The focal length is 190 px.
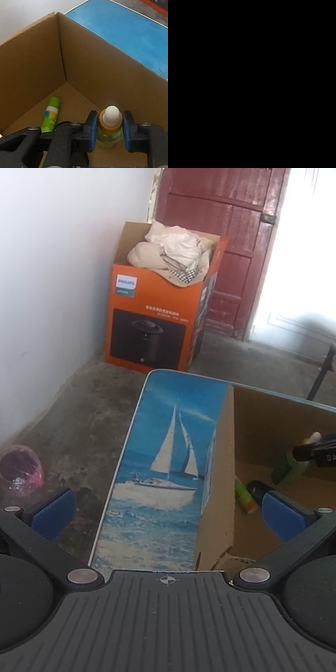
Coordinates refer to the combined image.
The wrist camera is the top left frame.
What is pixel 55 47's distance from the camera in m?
0.207

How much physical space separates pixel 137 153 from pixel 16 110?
14.8cm

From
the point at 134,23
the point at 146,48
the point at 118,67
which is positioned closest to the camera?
the point at 118,67

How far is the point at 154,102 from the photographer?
15.0 centimetres

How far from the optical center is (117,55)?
0.150 metres

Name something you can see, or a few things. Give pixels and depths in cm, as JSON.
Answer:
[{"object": "green dropper bottle", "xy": [110, 127], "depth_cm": 13.5}, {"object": "green tube", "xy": [50, 114], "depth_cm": 22.0}, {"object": "open cardboard box", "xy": [14, 59], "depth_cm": 17.4}]

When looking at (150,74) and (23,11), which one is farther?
(23,11)

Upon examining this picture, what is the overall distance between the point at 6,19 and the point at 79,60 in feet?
2.422

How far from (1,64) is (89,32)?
86 mm

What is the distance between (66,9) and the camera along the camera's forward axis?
1003mm

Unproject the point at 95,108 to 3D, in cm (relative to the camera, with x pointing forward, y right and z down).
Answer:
(23.6, 1.4, 3.0)

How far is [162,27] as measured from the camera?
33.4 cm

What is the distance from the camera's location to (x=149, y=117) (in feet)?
0.549

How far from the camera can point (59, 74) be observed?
24.1 centimetres

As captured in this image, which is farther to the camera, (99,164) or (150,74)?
(99,164)

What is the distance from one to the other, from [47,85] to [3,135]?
8.5cm

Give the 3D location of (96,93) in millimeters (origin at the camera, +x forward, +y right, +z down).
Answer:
(214, 14, 10)

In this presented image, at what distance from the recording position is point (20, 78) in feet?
0.642
